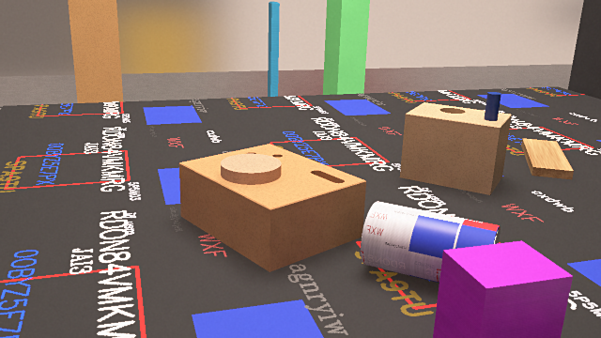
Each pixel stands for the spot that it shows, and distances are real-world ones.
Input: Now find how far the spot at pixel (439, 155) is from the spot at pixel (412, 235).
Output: about 15 centimetres
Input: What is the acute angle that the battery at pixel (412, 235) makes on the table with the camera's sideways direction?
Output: about 26°
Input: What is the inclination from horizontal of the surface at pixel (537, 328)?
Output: about 90°
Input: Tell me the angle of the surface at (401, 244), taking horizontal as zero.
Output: about 72°
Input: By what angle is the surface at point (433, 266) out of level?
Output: about 82°
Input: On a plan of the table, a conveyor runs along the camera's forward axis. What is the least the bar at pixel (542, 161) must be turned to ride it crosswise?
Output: about 76°
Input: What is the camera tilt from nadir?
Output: about 71°
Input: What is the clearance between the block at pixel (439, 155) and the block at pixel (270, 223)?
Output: about 9 centimetres
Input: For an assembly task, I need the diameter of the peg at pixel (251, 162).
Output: about 3 centimetres
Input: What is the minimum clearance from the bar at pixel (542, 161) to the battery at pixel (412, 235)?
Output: about 17 centimetres
